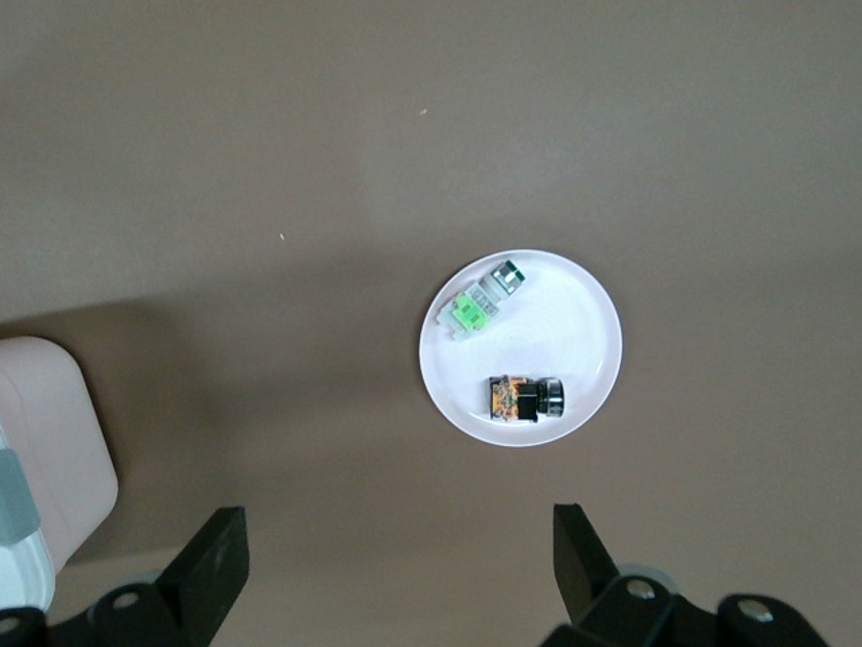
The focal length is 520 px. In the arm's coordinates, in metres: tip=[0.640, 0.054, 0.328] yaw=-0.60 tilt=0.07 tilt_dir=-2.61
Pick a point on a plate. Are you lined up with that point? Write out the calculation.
Plate: pixel (579, 318)
Going straight down, the gripper lands at: (429, 327)
Error right in the picture ≈ 0.139 m
Error up in the picture ≈ 0.006 m
Picture right, in the arm's axes = (cos(yaw), sin(yaw)) = (cos(-0.60), sin(-0.60)) = (0.825, -0.565)
Picture up, in the arm's axes = (-sin(yaw), cos(yaw)) = (0.565, 0.825)
Move = error right × picture right + error up × picture up = 0.139 × (0.825, -0.565) + 0.006 × (0.565, 0.825) = (0.118, -0.074) m
Target = tip + move = (0.640, 0.054) + (0.118, -0.074) = (0.758, -0.020) m
Distance to move = √(0.118² + (-0.074)²) = 0.139 m
Lined up (within 0.02 m)? 0.139 ≥ 0.02, so no
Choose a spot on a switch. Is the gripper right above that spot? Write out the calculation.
Switch: pixel (525, 399)
Going straight down, the gripper lands at: (429, 327)
Error right in the picture ≈ 0.087 m
Error up in the picture ≈ -0.064 m
Picture right, in the arm's axes = (cos(yaw), sin(yaw)) = (cos(-0.60), sin(-0.60)) = (0.825, -0.565)
Picture up, in the arm's axes = (-sin(yaw), cos(yaw)) = (0.565, 0.825)
Move = error right × picture right + error up × picture up = 0.087 × (0.825, -0.565) + (-0.064) × (0.565, 0.825) = (0.036, -0.102) m
Target = tip + move = (0.640, 0.054) + (0.036, -0.102) = (0.676, -0.048) m
Distance to move = √(0.036² + (-0.102)²) = 0.108 m
Lined up (within 0.02 m)? 0.108 ≥ 0.02, so no
